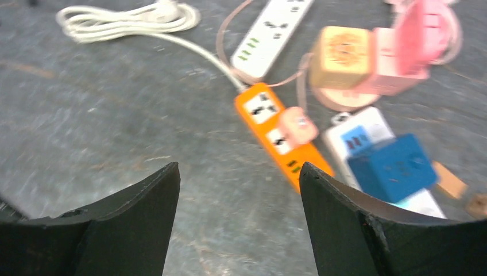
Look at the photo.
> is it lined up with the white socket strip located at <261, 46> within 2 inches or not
no
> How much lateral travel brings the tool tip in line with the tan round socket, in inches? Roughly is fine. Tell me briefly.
5 inches right to line up with the tan round socket.
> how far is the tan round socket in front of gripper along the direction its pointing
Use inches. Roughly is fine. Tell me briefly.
About 7 inches, forward only.
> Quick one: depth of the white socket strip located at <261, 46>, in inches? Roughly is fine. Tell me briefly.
Depth: 13 inches.
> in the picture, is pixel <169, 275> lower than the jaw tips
Yes.
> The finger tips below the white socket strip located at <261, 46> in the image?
Yes.
